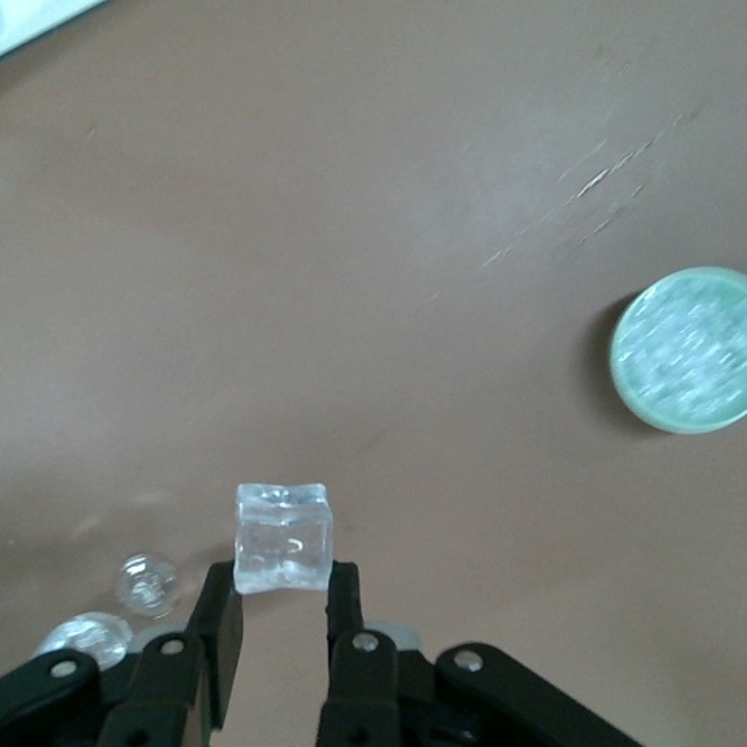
1. the ice at pixel (285, 520), width
(Unit: centimeters)
2.7 cm
2. What's the depth to the ice at pixel (285, 520)? (Unit: centimeters)
16.9 cm
